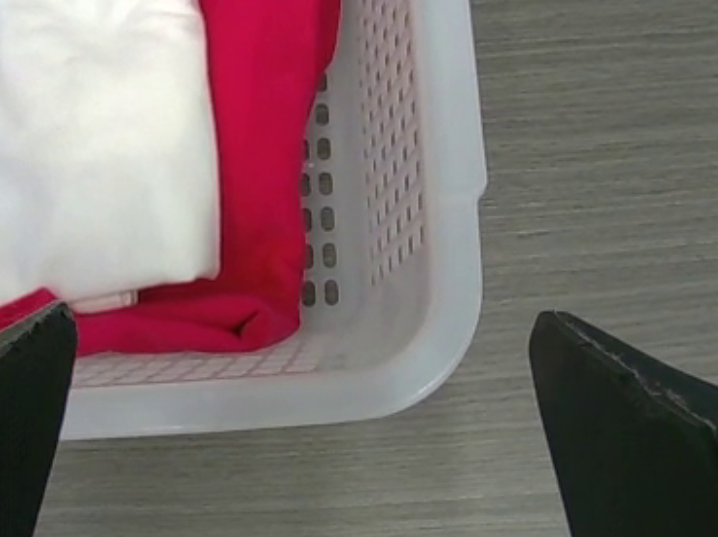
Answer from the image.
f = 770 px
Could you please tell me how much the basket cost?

Can't tell from the photo.

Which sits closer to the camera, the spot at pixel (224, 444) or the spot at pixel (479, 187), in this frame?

The spot at pixel (479, 187)

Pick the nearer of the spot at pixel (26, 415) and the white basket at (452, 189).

The spot at pixel (26, 415)

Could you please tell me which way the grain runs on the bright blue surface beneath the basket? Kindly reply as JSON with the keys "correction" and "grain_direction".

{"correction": "The surface is greyish-brown, not bright blue", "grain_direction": "roughly horizontal"}

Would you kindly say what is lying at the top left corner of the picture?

It is a piece of folded white fabric.

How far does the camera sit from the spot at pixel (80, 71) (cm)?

Approx. 27.4 cm

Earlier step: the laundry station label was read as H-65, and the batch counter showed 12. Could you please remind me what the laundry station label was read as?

H-65

